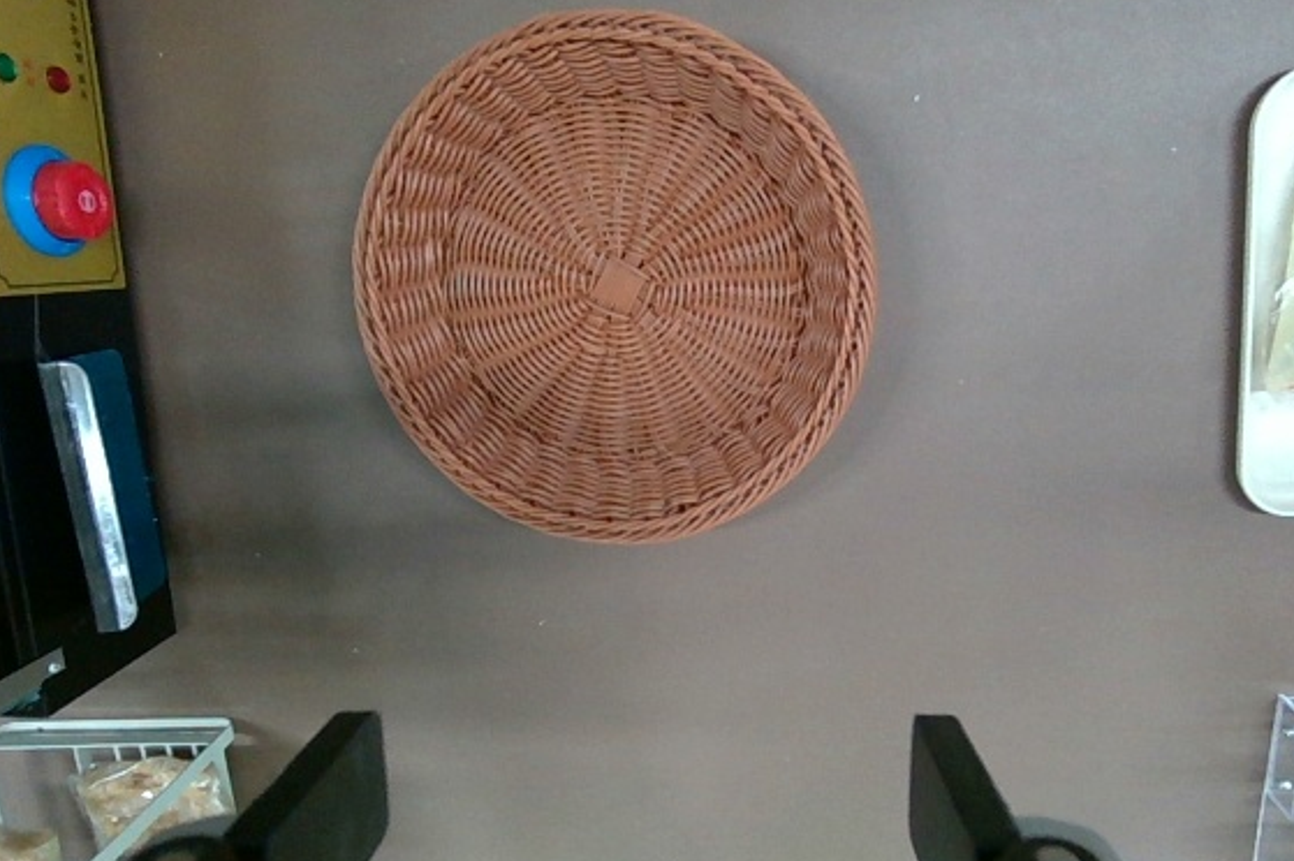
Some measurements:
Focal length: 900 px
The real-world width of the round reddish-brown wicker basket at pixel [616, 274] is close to 290 millimeters.
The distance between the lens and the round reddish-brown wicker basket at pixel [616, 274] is 531 millimeters.
